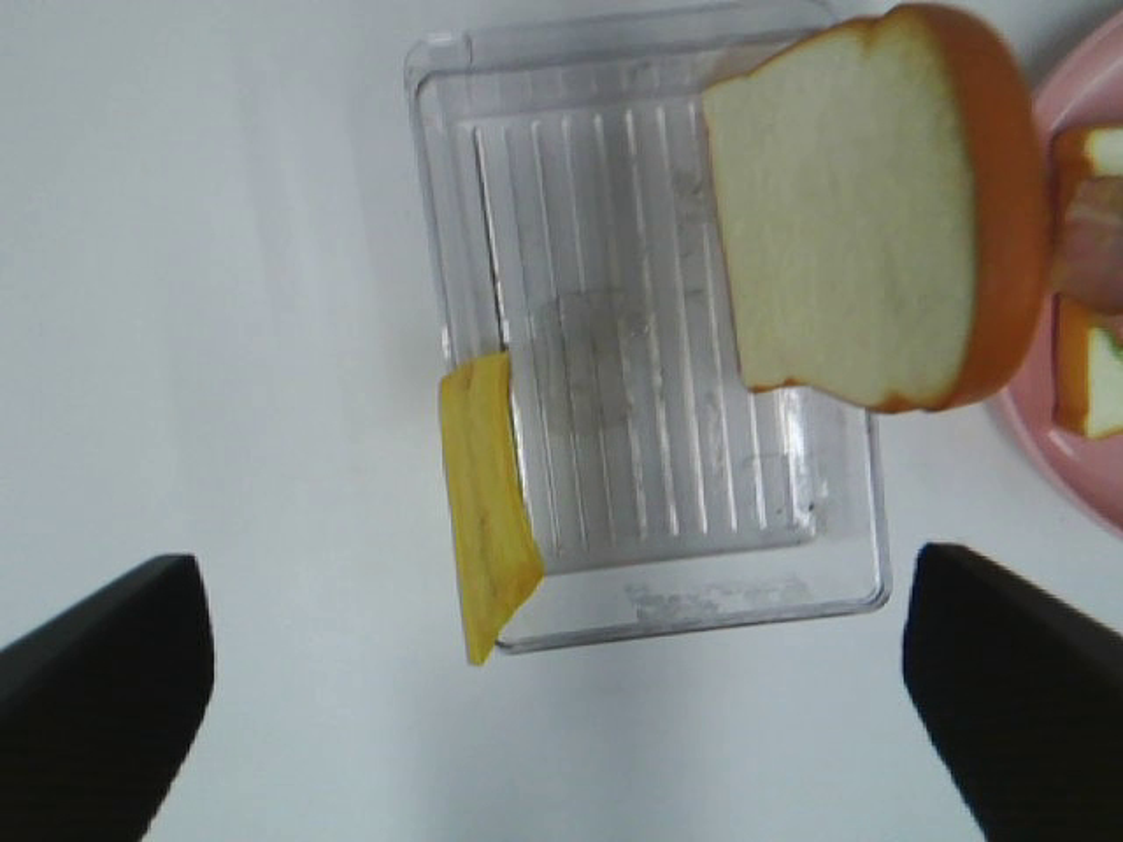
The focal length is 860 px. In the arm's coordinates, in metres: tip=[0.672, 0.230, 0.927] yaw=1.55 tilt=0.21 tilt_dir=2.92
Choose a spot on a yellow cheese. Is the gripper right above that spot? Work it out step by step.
Yellow cheese: at (500, 569)
Spot straight below the gripper: (523, 385)
Gap right in the image ≈ -0.007 m
Gap up in the image ≈ -0.054 m
Image right, in the arm's axes = (cos(yaw), sin(yaw)) = (cos(1.55), sin(1.55)) = (0.021, 1.000)
Image up, in the arm's axes = (-sin(yaw), cos(yaw)) = (-1.000, 0.021)
Move = gap right × image right + gap up × image up = -0.007 × (0.021, 1.000) + (-0.054) × (-1.000, 0.021) = (0.054, -0.008) m
New position = tip + move = (0.672, 0.230) + (0.054, -0.008) = (0.726, 0.222) m
Length of the move = √(0.054² + (-0.008)²) = 0.055 m
Lined up (within 0.02 m)? 0.055 ≥ 0.02, so no
